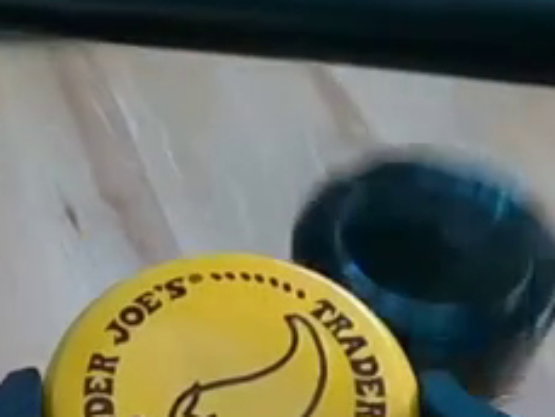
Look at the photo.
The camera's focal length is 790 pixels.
<question>Camera-wise, pixel (134, 107) or pixel (415, 238), which is closer?</question>
<answer>pixel (415, 238)</answer>
<question>So how far away from us is pixel (304, 110) in this picture in cm?</question>
<answer>around 31 centimeters</answer>
<question>Estimate the camera's range to pixel (44, 129). Measure in cm.</question>
<answer>around 30 centimeters</answer>
